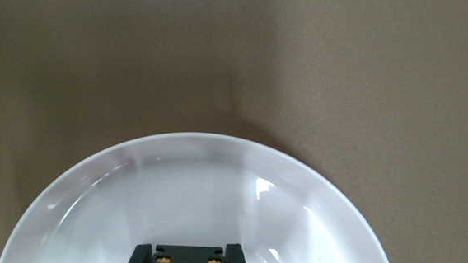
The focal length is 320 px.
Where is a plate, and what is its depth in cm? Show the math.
Position in the image: (180, 188)
Edge pixels: (17, 223), (377, 240)
Span in pixels = √((377 - 17)² + (240 - 223)²) = 360 px
Physical span ≈ 15.9 cm
Distance = focal length · physical span / span in pixels = 320 · 15.9 / 360 = 14.1 cm
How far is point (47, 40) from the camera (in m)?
0.148
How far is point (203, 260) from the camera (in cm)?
13.9
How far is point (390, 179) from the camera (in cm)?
15.1
